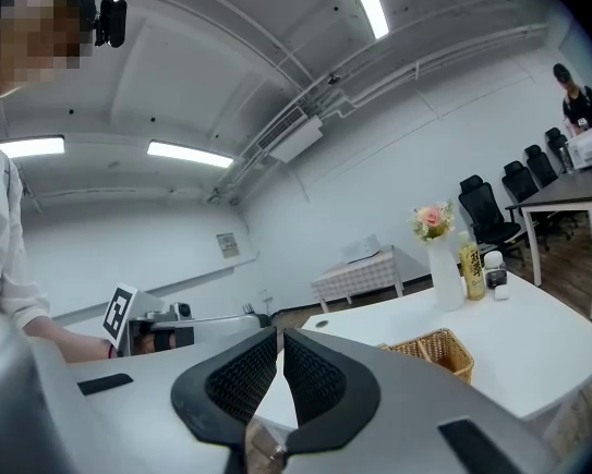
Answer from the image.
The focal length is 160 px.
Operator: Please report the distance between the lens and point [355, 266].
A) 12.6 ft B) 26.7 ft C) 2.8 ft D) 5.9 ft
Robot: D
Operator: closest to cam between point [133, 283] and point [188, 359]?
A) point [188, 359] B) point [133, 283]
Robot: A
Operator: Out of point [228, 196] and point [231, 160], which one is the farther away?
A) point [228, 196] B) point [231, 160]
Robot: A
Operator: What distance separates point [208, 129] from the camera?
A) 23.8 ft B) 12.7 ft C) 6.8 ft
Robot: C
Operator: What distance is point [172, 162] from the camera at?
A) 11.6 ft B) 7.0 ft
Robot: B
